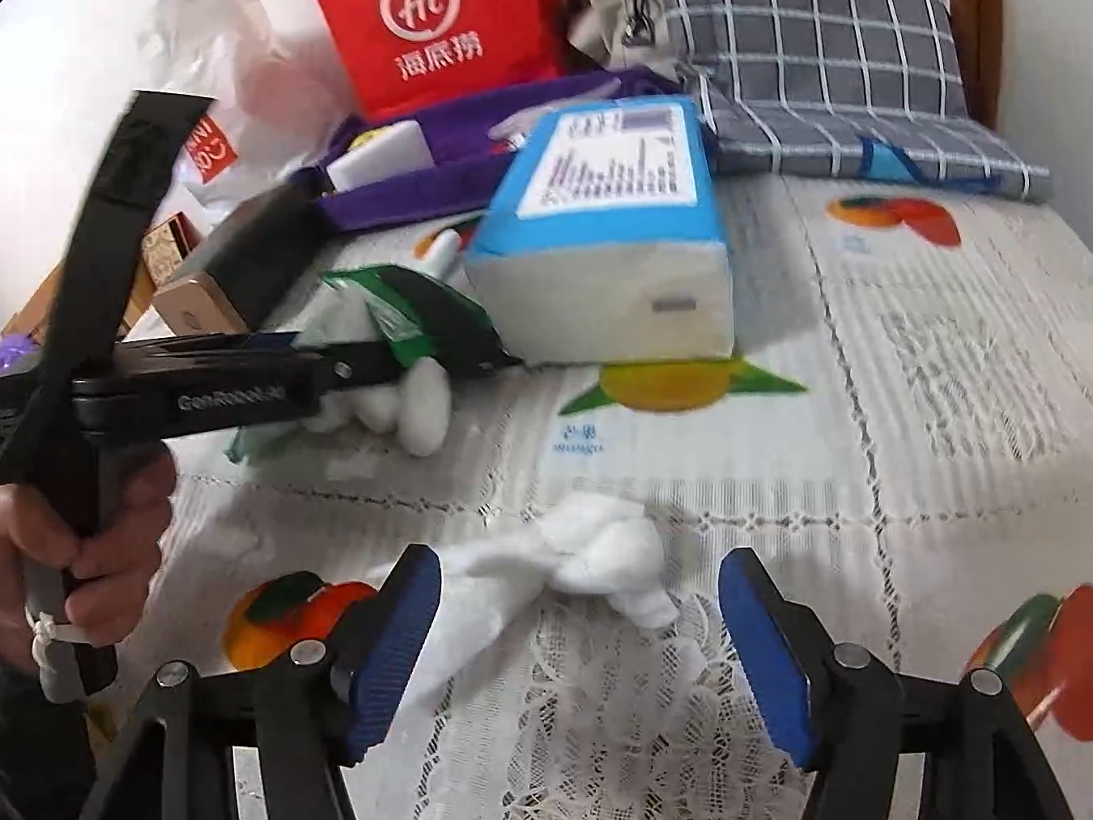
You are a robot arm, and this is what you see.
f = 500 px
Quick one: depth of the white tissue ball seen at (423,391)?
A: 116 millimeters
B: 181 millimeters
B
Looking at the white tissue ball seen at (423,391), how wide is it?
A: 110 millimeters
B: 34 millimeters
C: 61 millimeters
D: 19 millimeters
D
